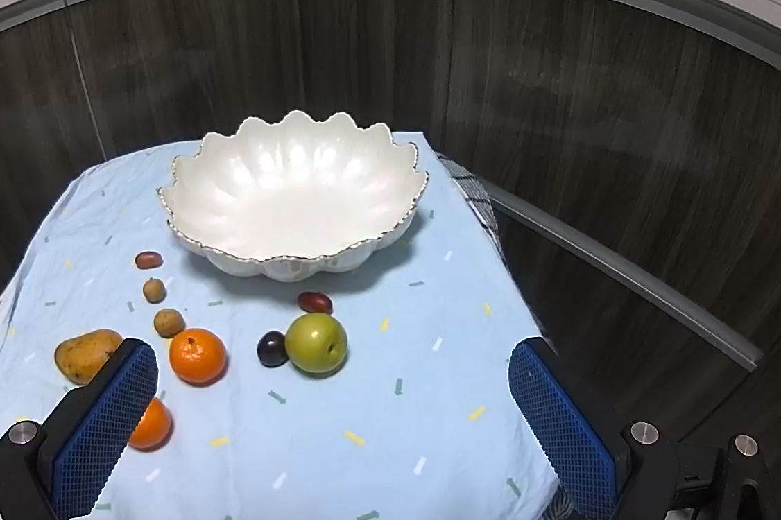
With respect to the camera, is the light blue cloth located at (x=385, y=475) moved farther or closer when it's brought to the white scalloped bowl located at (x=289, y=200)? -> farther
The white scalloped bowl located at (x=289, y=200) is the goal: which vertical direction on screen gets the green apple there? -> up
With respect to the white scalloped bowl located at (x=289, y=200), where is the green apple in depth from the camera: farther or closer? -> closer
